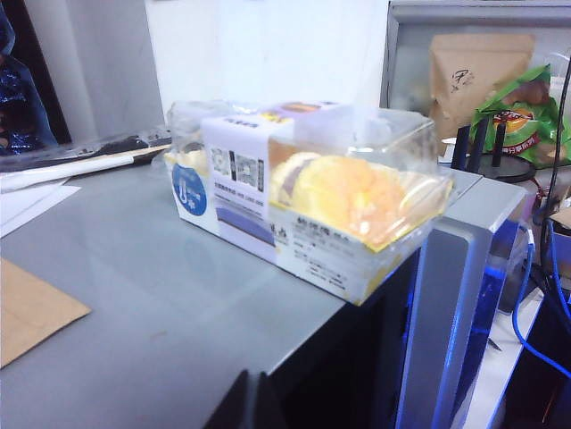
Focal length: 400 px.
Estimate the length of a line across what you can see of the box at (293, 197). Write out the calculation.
Real span ≈ 13.4 cm
Opposite edges: (172, 183), (437, 214)
Apparent span = √((437 - 172)² + (214 - 183)²) = 267 px
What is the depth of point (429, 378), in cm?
28.3
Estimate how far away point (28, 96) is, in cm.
43.9
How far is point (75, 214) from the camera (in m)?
0.234
